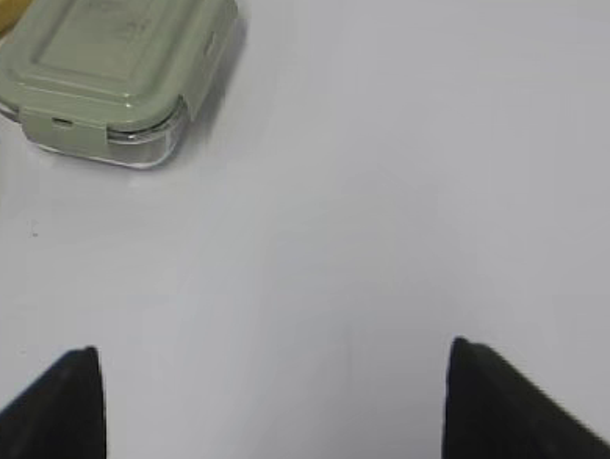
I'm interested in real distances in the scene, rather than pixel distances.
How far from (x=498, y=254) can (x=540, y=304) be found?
34 millimetres

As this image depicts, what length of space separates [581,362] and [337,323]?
0.383 feet

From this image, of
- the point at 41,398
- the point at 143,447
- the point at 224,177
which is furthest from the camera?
the point at 224,177

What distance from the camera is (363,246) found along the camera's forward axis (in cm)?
40.5

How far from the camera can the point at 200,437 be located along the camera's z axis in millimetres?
345

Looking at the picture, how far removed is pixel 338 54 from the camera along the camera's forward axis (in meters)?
0.486

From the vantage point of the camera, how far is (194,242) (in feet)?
1.327

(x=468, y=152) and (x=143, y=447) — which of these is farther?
(x=468, y=152)

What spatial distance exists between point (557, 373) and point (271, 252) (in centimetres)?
15.2

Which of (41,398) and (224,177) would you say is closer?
(41,398)

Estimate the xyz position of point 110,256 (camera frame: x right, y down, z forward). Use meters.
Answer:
(-0.102, 0.014, 0.399)

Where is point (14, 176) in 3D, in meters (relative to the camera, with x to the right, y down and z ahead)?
(-0.162, -0.030, 0.427)

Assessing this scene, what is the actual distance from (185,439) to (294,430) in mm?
50

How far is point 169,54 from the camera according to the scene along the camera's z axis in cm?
40.1

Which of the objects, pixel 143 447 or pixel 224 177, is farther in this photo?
pixel 224 177

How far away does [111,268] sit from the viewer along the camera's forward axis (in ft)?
1.294

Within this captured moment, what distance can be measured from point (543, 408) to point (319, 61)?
0.404 m

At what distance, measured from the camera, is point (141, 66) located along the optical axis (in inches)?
15.49

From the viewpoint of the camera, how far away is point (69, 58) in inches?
15.57

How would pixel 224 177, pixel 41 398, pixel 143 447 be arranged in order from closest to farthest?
pixel 41 398, pixel 143 447, pixel 224 177

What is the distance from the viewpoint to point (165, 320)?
0.378m

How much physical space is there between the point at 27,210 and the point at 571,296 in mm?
289

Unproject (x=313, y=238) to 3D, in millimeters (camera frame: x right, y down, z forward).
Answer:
(5, 5, 407)
